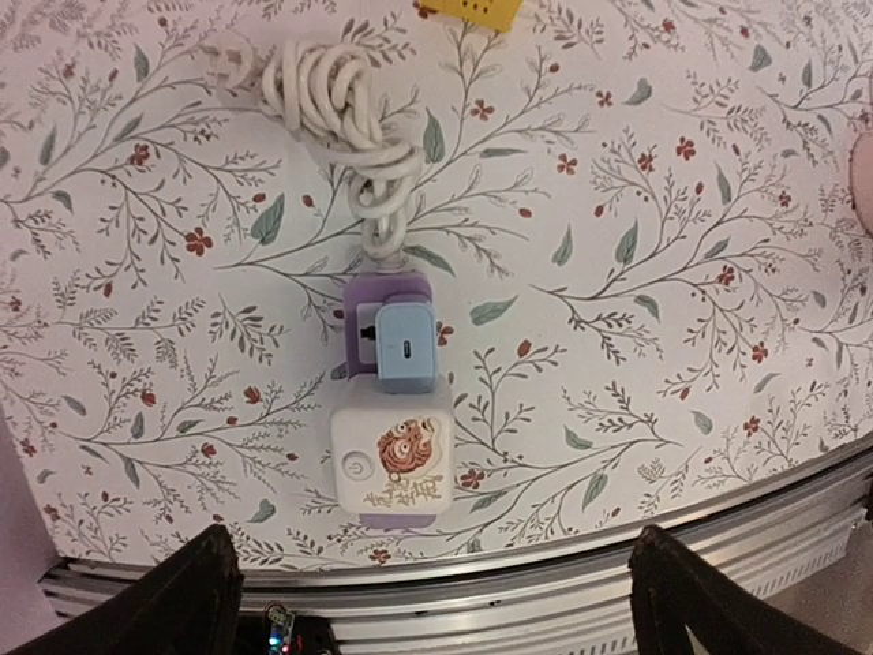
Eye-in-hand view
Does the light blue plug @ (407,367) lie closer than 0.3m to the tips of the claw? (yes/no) yes
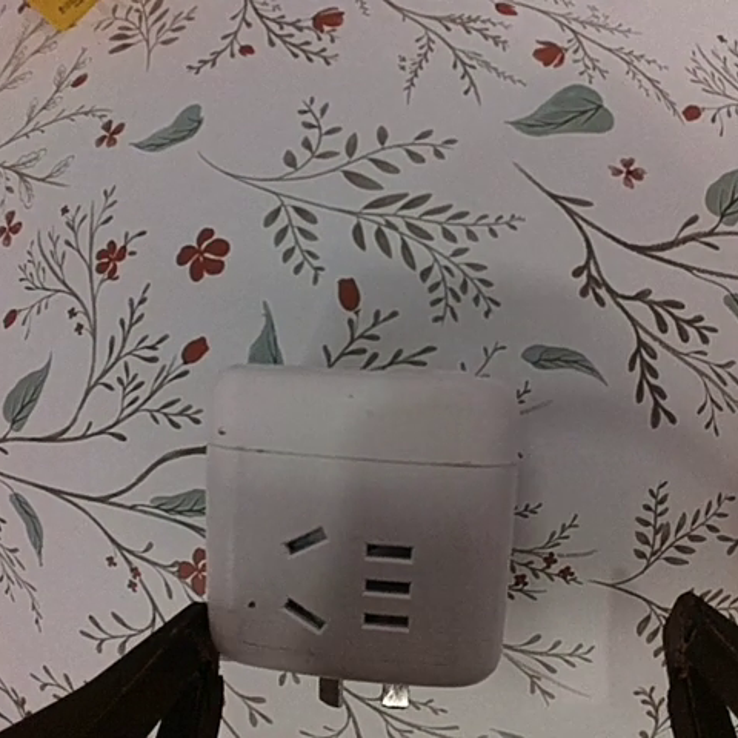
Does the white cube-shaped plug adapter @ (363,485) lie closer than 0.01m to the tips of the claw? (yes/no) no
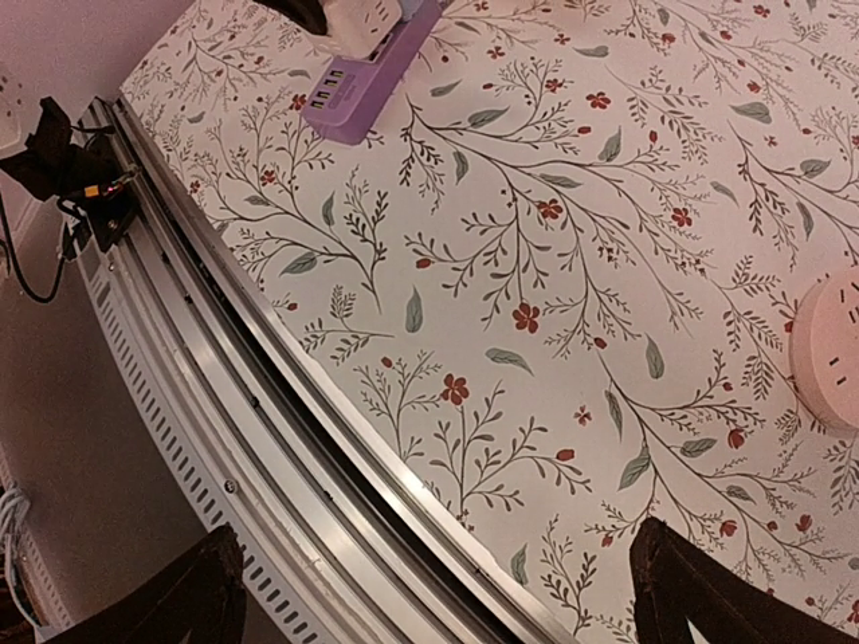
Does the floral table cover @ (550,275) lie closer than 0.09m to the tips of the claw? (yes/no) no
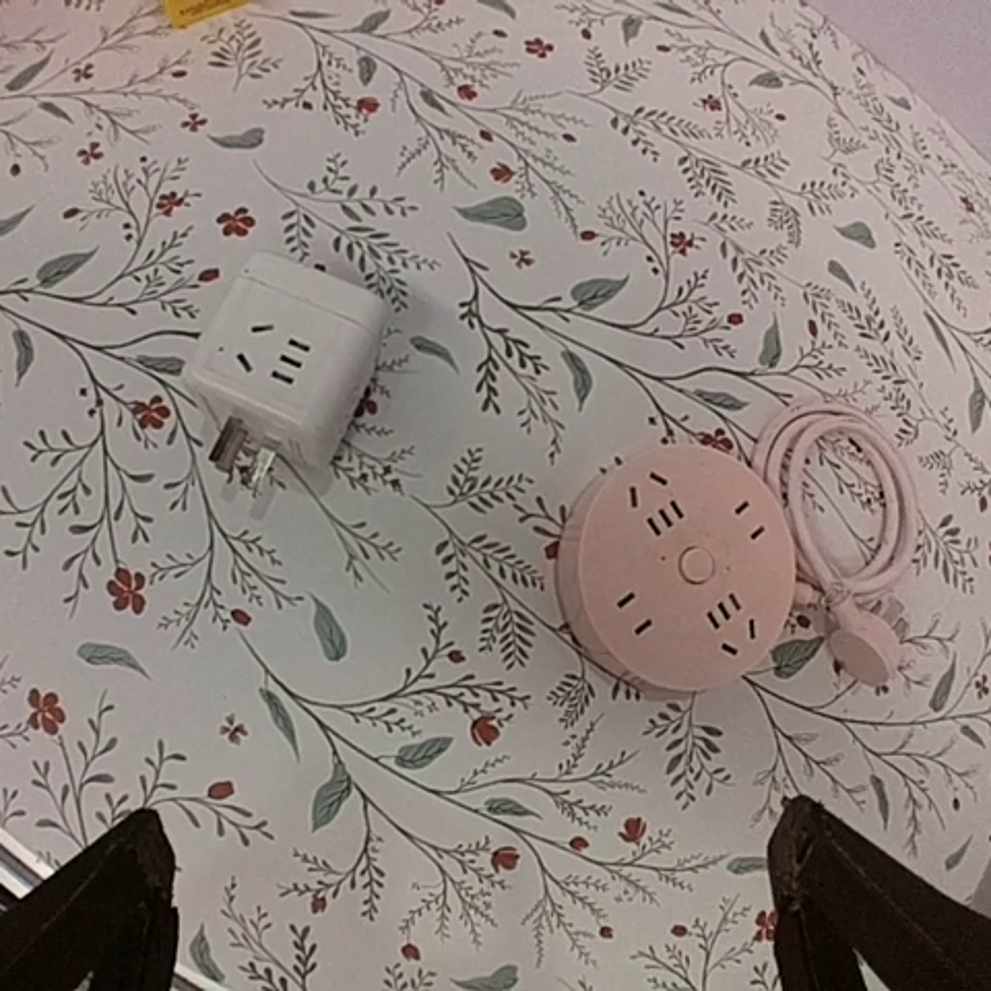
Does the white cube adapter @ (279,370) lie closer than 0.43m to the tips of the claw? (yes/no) yes
